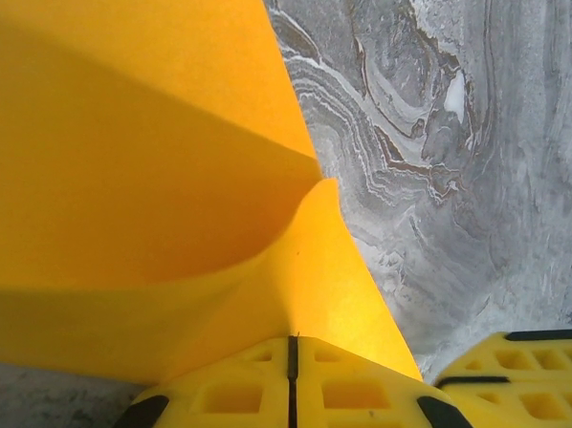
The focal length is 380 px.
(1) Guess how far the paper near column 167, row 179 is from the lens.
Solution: 6.3 centimetres
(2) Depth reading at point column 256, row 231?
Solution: 7.9 centimetres
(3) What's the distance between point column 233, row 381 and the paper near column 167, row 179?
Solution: 3.9 centimetres
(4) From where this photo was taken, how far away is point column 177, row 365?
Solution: 7.2 centimetres
